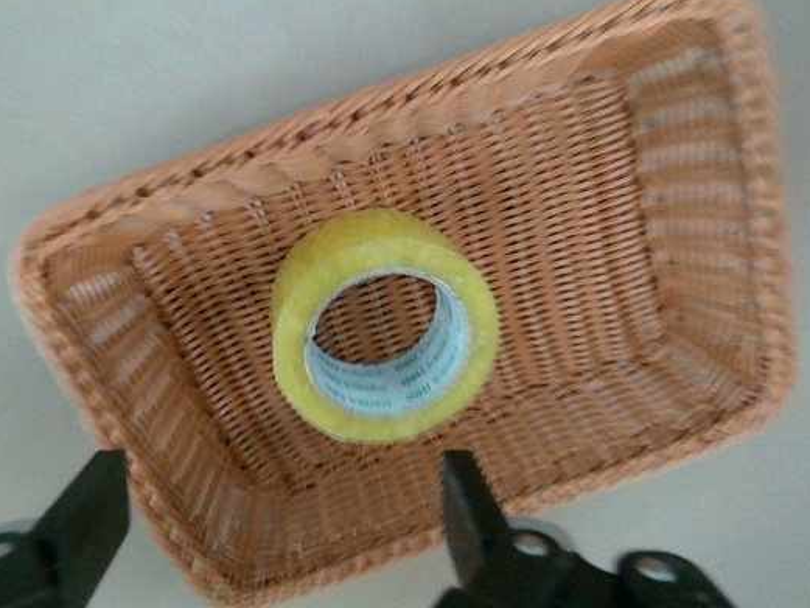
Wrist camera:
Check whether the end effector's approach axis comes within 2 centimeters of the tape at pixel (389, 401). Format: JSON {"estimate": false}
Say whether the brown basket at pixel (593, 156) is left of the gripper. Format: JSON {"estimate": false}
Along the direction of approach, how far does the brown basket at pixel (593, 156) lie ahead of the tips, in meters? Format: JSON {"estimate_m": 0.169}
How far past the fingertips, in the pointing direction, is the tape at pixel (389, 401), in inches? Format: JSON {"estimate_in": 5.6}
